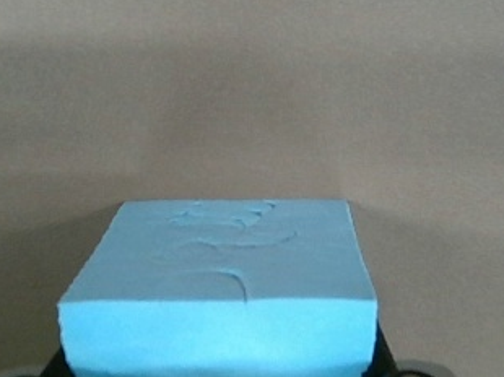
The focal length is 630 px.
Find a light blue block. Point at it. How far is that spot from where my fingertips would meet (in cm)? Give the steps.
Where the fingertips would meet: pixel (230, 325), depth ≈ 16.4 cm
Light blue block: pixel (220, 317), depth ≈ 11.5 cm
Forward = object depth - fingertip depth = 11.5 - 16.4 = -4.9 cm
Right of the fingertips ≈ 0.1 cm
Down from the fingertips ≈ -1.9 cm
Distance = √(forward² + right² + down²) = √((-4.9)² + 0.1² + (-1.9)²) = 5.3 cm
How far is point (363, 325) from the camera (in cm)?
11.6
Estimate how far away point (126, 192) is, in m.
0.17
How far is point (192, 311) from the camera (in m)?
0.12
